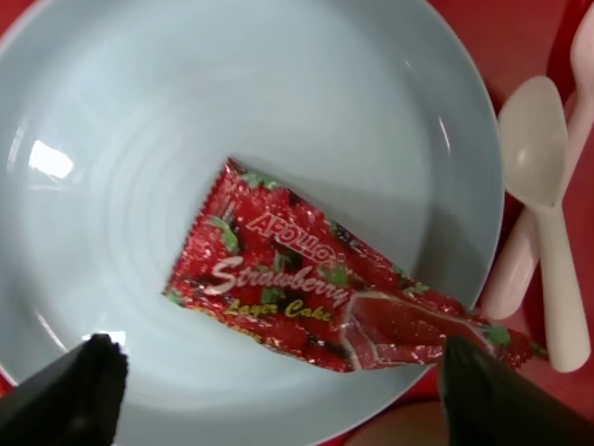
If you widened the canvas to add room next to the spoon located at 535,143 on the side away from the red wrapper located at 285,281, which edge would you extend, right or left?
right
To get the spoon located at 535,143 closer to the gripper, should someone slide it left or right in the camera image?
left
